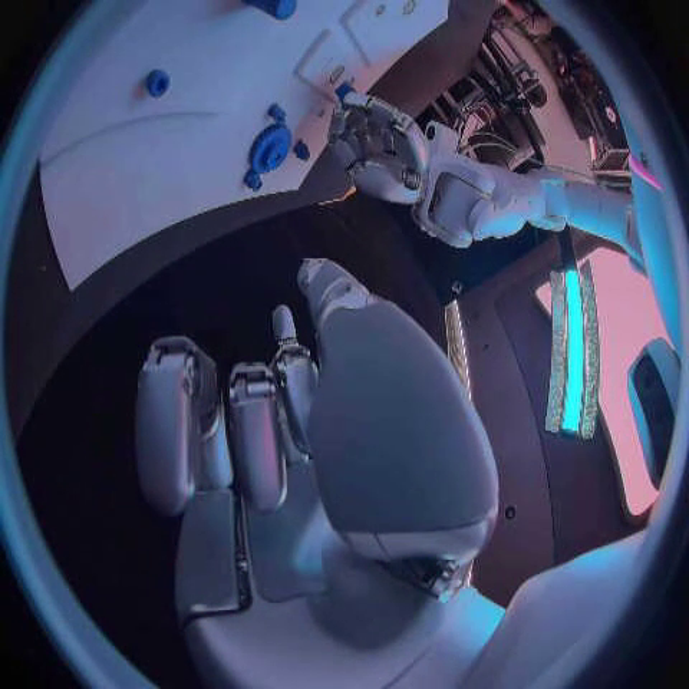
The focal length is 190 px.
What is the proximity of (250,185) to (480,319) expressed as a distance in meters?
2.47

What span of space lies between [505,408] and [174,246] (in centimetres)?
196.3

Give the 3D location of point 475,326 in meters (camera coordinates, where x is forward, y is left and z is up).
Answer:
(1.934, -1.589, 0.158)

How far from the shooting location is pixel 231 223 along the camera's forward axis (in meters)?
0.28

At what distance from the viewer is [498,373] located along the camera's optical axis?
55.65 inches

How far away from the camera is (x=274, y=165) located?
0.690 feet

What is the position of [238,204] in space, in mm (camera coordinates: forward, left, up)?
(258, 162, 180)

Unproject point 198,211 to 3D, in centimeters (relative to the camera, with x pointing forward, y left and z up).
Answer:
(18.5, 17.8, 13.3)

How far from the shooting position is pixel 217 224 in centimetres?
24.9

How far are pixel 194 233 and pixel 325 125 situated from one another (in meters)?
0.24

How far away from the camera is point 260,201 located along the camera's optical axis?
0.30 metres

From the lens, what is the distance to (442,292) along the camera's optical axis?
8.184ft

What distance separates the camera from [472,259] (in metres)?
2.17

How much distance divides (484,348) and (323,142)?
2.11 m

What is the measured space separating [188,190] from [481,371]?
2151 millimetres

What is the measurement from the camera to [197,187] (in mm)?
154

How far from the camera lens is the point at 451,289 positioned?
96.53 inches

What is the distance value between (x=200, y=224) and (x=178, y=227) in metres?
0.04
